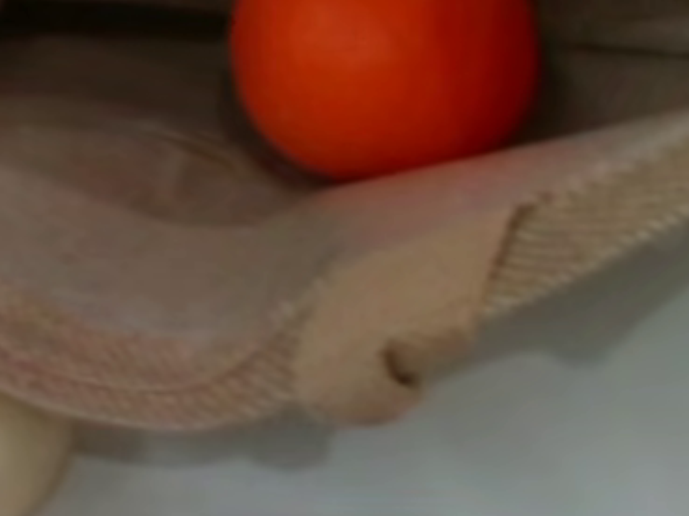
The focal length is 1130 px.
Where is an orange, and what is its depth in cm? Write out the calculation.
Position in the image: (385, 43)
Edges: (232, 54), (531, 11)
Span in the image = √((531 − 232)² + (54 − 11)²) = 302 px
Physical span ≈ 7.6 cm
Depth = focal length × physical span ÷ span in the image = 1130 × 7.6 ÷ 302 = 28.4 cm
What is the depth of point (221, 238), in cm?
28.1
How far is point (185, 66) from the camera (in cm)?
34.6
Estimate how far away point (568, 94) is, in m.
0.316
